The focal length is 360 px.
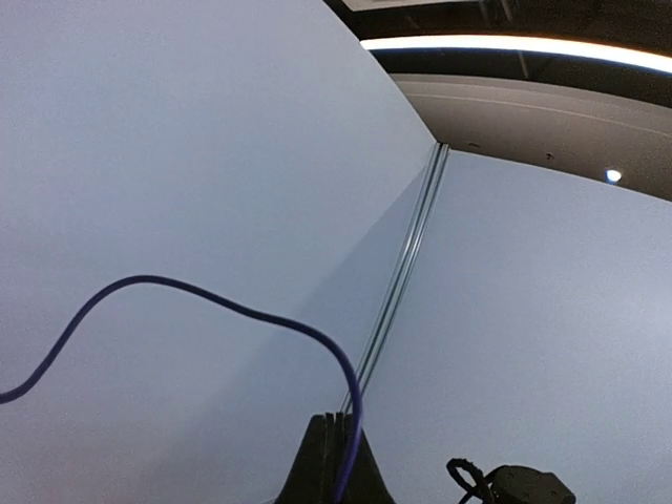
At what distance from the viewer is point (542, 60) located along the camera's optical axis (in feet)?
6.33

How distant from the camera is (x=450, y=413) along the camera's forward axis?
0.70 m

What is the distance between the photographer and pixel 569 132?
2176mm

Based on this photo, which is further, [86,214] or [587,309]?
[587,309]

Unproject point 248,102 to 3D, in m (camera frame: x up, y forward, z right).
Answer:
(0.180, 0.414, -0.105)

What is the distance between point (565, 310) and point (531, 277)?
0.332ft

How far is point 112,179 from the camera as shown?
0.32 meters

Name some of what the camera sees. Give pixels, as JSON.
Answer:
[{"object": "held strand", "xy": [210, 297]}]

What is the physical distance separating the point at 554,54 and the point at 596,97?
0.56 metres

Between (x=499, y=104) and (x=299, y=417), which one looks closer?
(x=299, y=417)

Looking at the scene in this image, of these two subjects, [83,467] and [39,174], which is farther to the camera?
[83,467]

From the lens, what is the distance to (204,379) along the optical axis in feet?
1.57

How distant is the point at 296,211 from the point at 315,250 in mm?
86

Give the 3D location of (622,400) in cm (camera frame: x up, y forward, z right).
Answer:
(-30.2, 49.9, 56.9)

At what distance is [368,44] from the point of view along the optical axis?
2.07 metres

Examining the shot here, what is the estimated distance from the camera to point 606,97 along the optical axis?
163.5 cm

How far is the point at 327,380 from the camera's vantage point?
0.74m

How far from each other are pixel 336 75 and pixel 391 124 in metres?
0.19
